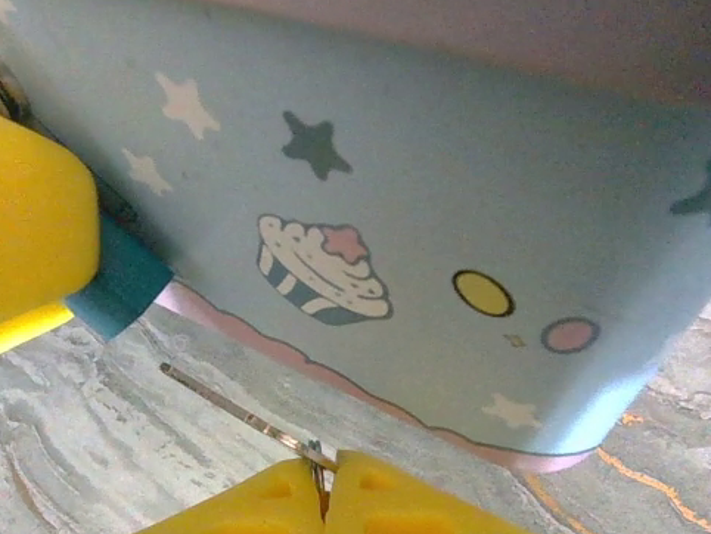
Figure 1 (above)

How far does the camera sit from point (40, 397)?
15.8 centimeters
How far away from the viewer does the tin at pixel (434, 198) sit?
4.8 centimeters
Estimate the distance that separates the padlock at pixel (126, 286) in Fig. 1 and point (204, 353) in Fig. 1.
8.6 centimeters
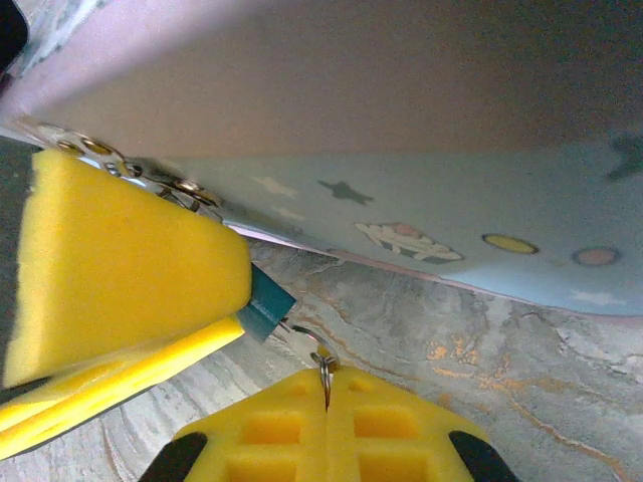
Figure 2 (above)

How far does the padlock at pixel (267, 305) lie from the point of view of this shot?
8.1 centimeters
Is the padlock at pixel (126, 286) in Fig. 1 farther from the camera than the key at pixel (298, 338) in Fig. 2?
no
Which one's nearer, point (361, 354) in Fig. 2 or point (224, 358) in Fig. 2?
point (361, 354) in Fig. 2
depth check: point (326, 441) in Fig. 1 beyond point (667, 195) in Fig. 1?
yes
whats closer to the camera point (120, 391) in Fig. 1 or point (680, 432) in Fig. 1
point (680, 432) in Fig. 1
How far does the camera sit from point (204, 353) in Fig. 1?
15.4 centimeters
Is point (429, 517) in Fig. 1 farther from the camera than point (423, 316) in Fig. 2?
no
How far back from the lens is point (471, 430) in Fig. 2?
6.4 centimeters
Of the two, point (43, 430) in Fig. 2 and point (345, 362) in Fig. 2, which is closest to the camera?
point (43, 430) in Fig. 2
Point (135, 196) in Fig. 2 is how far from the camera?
6.4 centimeters
